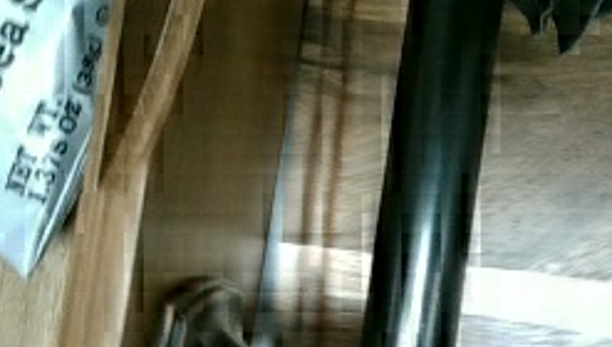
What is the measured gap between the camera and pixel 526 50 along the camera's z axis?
0.751 feet

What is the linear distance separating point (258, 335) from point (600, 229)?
0.109 meters

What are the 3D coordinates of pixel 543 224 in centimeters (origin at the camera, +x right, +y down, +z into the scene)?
(7.2, 1.5, 22.5)

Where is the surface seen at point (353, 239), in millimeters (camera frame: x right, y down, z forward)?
(14, 20, 235)

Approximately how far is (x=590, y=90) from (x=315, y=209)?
0.302 feet

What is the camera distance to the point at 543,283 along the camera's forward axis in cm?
22.4

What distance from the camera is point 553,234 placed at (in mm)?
224

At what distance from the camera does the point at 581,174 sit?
223 mm

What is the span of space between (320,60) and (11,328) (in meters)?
0.126

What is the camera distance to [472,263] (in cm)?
22.9

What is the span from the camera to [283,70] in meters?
0.229

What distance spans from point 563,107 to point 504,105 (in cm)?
1.8

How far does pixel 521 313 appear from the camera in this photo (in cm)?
22.5

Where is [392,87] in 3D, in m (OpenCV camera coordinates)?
(0.027, -0.027, 0.236)

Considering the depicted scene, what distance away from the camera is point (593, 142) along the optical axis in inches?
8.78

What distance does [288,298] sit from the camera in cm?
23.8

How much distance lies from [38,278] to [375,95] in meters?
0.118
